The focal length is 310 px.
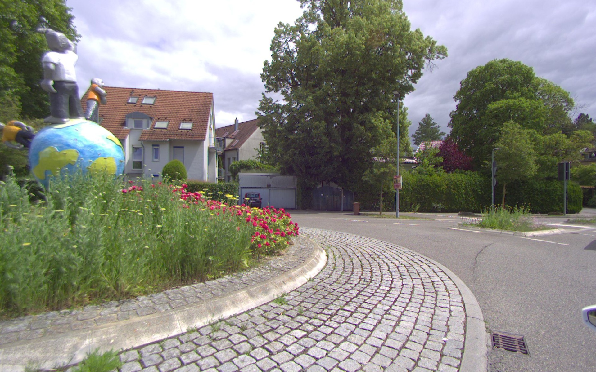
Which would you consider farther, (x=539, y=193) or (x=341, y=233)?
(x=539, y=193)

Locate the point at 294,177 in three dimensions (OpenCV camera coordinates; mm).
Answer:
(-603, -1078, 31423)

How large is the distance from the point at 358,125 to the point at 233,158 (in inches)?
860

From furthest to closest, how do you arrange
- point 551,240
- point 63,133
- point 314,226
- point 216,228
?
1. point 314,226
2. point 551,240
3. point 63,133
4. point 216,228

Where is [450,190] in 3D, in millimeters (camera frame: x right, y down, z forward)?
(14034, 170, 28455)

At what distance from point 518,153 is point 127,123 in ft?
112

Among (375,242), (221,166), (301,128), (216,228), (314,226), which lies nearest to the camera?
(216,228)

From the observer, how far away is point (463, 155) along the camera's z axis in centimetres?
2966

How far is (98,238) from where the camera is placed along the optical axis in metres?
3.98

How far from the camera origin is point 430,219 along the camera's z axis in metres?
18.1

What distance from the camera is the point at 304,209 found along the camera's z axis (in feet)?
83.7

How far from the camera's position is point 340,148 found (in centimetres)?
2660

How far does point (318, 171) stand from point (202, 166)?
1233 centimetres

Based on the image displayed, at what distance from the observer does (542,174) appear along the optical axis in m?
31.1

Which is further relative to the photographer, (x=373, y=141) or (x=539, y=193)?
(x=539, y=193)

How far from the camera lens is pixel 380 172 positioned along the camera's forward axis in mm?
23426

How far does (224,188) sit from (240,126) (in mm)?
30020

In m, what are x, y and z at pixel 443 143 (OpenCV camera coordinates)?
(14.82, -4.51, 31.74)

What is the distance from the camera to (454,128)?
3410 cm

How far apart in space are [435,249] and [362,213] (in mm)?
14139

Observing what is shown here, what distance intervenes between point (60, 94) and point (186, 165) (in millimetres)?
23708

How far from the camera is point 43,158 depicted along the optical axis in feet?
20.8

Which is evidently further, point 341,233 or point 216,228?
point 341,233
